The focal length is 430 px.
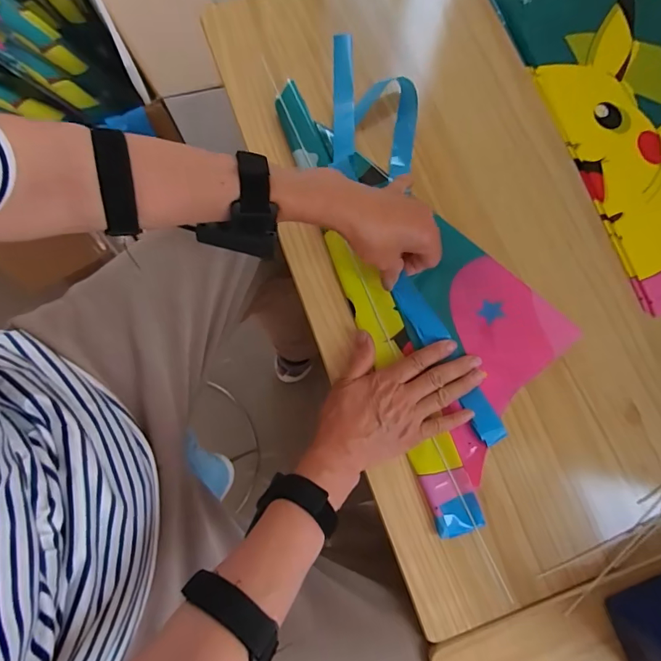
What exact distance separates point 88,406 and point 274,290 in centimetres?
28.9

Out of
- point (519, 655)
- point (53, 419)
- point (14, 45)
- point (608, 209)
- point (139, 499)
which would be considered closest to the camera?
point (53, 419)

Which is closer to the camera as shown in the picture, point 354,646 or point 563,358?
point 354,646

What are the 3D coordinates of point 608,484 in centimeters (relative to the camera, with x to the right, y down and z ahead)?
(28.5, 15.8, 43.6)

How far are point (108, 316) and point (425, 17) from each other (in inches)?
23.09

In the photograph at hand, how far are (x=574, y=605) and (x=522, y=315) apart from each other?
0.938 ft

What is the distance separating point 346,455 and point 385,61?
0.569m

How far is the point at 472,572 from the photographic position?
1.371 feet

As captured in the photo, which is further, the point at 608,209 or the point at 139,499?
the point at 608,209

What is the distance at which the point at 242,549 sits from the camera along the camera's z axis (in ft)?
1.075

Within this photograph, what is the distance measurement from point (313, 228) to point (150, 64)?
89.8 centimetres

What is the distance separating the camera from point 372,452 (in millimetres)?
413

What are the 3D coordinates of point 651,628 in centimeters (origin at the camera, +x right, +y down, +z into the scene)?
(27.5, 25.5, 36.4)

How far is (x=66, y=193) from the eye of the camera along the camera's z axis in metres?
0.272

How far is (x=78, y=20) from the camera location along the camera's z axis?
0.793m

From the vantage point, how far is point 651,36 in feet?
1.770

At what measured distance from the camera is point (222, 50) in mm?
526

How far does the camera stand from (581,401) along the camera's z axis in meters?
0.450

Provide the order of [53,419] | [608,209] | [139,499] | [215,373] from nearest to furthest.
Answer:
[53,419]
[139,499]
[608,209]
[215,373]

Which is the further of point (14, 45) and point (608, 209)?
point (14, 45)

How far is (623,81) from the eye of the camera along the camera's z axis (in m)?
0.524

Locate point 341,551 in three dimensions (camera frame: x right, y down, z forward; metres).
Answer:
(0.014, 0.263, 0.507)

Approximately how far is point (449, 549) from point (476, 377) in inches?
6.82
